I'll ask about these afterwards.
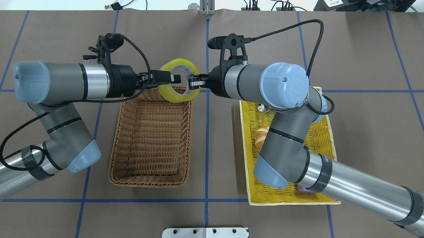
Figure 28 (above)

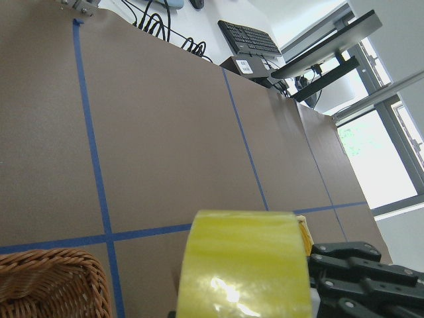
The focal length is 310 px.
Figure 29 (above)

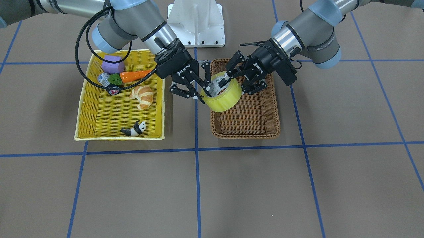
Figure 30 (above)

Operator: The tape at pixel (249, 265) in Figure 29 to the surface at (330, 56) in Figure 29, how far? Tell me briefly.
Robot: I get 107.9cm.
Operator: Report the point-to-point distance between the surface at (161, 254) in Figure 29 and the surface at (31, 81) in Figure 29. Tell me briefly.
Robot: Just about 28.6cm.
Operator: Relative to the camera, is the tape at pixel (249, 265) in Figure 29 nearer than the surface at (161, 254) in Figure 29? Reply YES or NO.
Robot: YES
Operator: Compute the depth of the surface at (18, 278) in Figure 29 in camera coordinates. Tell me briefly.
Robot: Around 26.1cm.
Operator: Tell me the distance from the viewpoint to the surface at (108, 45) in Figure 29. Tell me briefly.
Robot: Roughly 52.3cm from the viewpoint.
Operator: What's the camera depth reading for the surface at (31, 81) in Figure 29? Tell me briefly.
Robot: Estimated at 39.3cm.
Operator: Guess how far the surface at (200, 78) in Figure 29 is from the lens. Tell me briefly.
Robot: Depth: 70.4cm.
